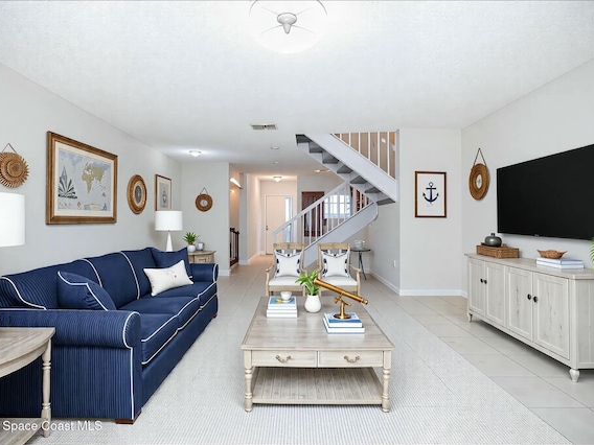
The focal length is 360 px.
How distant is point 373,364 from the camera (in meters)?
2.23

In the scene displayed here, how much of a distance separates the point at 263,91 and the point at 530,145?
287cm

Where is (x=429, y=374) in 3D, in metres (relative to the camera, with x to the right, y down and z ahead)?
(1.03, 1.18, 2.81)

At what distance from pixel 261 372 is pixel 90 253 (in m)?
2.78

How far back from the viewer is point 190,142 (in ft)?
19.6

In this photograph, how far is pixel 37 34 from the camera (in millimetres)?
2522

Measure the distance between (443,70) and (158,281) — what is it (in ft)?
11.6

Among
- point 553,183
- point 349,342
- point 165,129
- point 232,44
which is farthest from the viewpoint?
point 165,129

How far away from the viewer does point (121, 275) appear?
3.63m

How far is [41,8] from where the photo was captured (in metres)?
2.22

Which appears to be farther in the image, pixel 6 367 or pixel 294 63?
pixel 294 63

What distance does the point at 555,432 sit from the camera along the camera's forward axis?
2.04 meters

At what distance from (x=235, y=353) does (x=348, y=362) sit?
1.38m

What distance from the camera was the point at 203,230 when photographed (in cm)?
785

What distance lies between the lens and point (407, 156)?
548cm

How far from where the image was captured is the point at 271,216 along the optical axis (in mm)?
12761

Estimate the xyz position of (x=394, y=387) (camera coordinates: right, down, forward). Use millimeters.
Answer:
(697, 1177, 2584)

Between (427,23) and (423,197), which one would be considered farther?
(423,197)

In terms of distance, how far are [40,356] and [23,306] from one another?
16.5 inches

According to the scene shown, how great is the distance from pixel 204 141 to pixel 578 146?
4896 mm

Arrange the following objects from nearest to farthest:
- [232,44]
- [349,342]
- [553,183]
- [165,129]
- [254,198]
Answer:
[349,342] → [232,44] → [553,183] → [165,129] → [254,198]

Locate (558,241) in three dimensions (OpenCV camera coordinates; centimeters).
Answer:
(249, 18, 345)

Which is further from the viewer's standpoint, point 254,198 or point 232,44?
point 254,198
